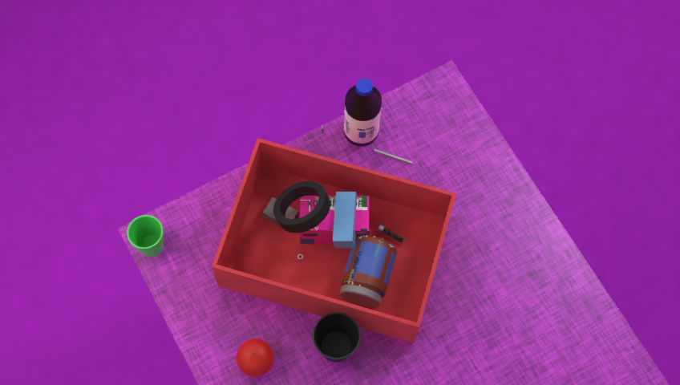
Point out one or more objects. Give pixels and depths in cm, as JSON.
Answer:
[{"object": "block", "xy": [345, 220], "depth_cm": 196.2}, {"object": "bottle", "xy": [362, 113], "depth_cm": 199.1}]

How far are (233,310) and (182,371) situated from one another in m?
0.720

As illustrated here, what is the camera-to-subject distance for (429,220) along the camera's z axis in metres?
2.066

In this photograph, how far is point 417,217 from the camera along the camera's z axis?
6.784 ft

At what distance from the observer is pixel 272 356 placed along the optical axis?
192.5cm

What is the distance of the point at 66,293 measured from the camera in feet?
8.949

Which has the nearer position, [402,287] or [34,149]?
[402,287]

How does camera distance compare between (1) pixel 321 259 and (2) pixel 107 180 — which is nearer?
(1) pixel 321 259

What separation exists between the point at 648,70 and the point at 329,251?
1352 millimetres

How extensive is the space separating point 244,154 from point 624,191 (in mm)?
1007

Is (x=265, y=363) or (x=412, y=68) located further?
(x=412, y=68)

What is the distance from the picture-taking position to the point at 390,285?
6.622 ft

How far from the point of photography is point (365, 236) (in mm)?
1974

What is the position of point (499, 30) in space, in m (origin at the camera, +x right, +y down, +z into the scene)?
(0.447, -0.454, 3.015)

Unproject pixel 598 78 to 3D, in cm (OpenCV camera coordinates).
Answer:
(71.0, -31.4, 296.4)

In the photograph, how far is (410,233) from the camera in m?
2.057

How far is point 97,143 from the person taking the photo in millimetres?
2877

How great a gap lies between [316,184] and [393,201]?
18.5 cm
